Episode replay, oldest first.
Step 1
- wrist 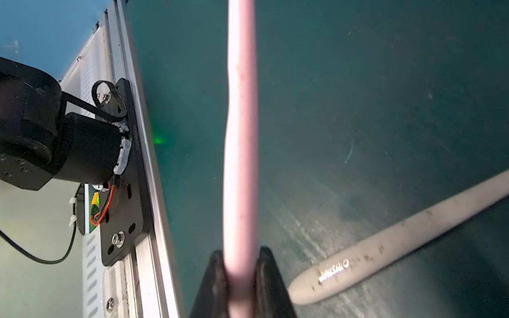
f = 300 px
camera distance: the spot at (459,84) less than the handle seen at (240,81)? no
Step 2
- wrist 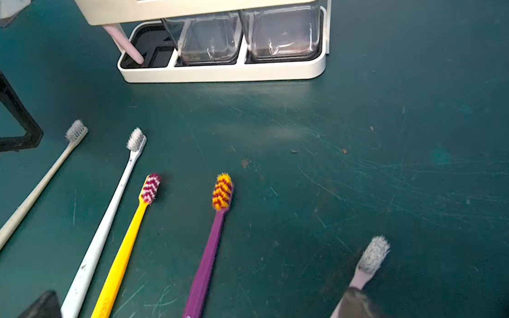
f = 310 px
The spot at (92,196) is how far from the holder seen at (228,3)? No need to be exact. 20 cm
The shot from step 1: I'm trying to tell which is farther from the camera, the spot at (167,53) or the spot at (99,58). the spot at (99,58)
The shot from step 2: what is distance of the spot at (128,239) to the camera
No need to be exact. 24 cm
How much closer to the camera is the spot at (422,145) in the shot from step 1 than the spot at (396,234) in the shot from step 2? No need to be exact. 7 cm
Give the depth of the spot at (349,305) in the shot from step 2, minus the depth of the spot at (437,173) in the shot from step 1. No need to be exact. -6 cm
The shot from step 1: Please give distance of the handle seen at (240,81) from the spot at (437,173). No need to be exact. 12 cm
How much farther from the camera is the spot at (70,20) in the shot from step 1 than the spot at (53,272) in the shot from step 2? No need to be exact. 23 cm
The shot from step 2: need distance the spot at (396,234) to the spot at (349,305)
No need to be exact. 15 cm
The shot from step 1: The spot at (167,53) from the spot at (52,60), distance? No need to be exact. 33 cm
